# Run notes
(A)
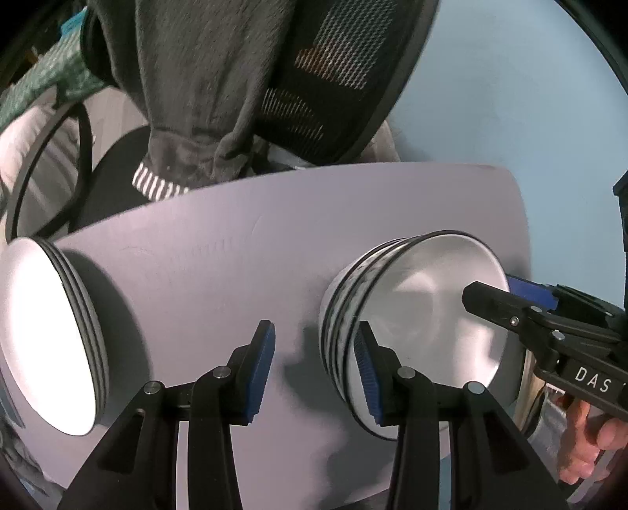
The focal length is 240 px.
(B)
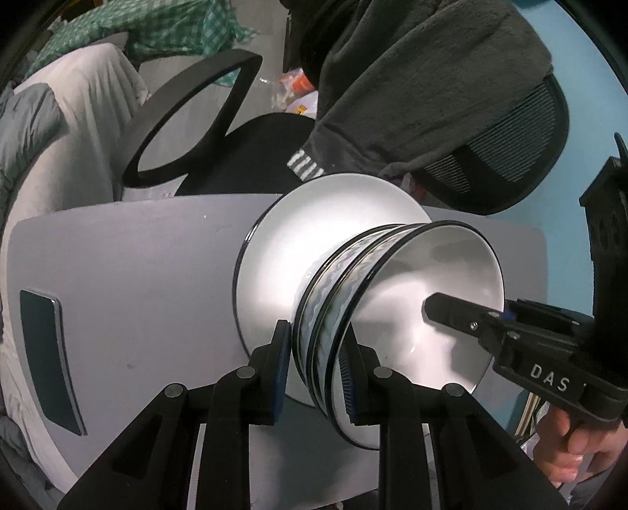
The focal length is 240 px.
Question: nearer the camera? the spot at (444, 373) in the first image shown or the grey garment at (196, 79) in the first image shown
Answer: The spot at (444, 373) in the first image shown.

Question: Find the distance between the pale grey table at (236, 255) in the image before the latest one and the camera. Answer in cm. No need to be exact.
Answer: About 16 cm.

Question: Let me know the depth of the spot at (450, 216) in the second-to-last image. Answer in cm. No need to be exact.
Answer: About 20 cm.

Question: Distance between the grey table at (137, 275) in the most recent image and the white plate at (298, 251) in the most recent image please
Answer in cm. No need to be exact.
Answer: About 12 cm.

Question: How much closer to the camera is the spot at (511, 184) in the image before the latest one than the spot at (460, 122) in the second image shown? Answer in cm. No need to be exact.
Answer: 4 cm.

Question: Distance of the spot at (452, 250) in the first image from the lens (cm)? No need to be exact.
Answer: About 13 cm.

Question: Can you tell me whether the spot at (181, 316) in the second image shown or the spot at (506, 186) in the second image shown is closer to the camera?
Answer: The spot at (181, 316) in the second image shown.

